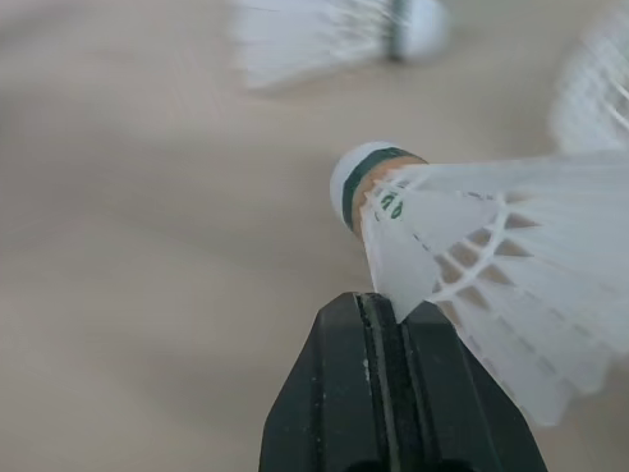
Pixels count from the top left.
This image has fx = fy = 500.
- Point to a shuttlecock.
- x=509, y=262
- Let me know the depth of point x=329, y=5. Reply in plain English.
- Roughly 7.6 in.
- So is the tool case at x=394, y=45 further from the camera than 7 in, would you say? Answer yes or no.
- I can't spot any tool case.
